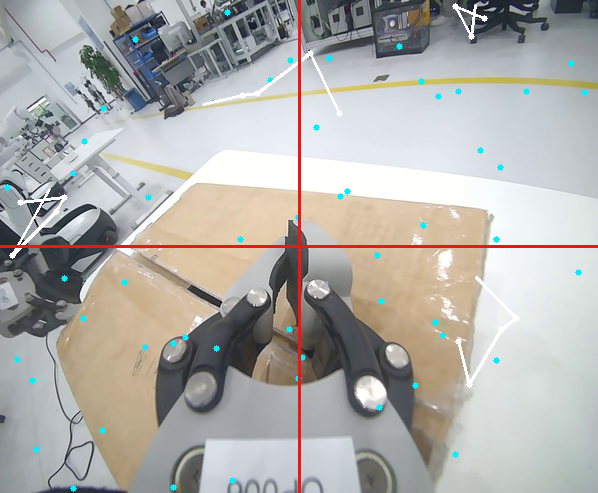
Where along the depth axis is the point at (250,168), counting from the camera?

The depth is 0.61m.

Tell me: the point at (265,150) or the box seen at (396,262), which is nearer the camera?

The closer one is the box seen at (396,262).

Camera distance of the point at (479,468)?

Approximately 0.17m.

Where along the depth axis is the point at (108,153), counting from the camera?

I'd estimate 3.82m.

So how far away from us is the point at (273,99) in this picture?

The point at (273,99) sits about 2.58m away.

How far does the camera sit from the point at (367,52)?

Roughly 2.45m.

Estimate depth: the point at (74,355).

It's roughly 0.19m from the lens.

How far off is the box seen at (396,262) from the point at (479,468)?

It comes to 0.21m.

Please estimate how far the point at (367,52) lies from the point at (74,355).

~3.37m

